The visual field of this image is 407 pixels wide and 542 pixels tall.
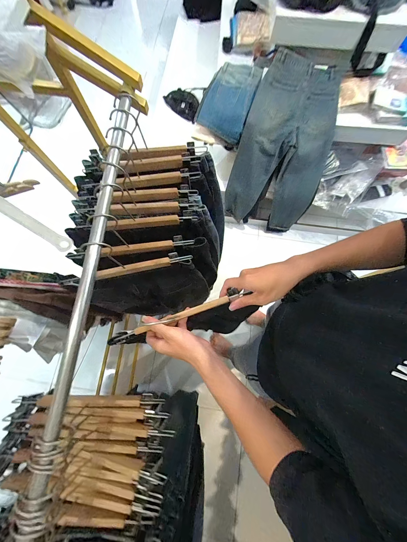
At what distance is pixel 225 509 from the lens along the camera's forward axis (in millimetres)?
1183

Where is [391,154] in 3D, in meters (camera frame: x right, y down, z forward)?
(1.042, -0.649, 1.200)

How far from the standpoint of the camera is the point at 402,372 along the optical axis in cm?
21.5

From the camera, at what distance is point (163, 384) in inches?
52.29

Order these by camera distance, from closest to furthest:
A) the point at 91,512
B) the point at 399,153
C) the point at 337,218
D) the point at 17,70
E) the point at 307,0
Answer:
1. the point at 17,70
2. the point at 91,512
3. the point at 307,0
4. the point at 399,153
5. the point at 337,218

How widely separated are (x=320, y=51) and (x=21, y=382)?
2347 millimetres

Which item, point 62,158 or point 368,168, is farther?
point 62,158

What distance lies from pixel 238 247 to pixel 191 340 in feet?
4.412

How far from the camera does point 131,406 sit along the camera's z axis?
0.443 meters

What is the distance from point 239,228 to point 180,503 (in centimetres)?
142.2

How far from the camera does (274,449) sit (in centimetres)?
33.9

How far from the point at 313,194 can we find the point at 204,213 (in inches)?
41.62

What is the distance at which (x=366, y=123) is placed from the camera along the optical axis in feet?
3.711

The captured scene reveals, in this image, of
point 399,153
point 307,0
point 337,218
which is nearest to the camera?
point 307,0

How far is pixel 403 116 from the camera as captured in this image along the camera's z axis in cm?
108.9

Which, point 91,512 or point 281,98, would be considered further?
point 281,98

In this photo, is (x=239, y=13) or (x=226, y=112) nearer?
(x=226, y=112)

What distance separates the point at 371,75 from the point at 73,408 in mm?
1800

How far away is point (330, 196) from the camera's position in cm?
127.9

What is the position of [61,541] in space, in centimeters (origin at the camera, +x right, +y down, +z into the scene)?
(-27.4, 52.2, 41.6)

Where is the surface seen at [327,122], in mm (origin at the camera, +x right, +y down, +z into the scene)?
(642, -770, 1119)

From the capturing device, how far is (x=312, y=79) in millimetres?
1044

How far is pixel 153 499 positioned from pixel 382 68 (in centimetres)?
188.6
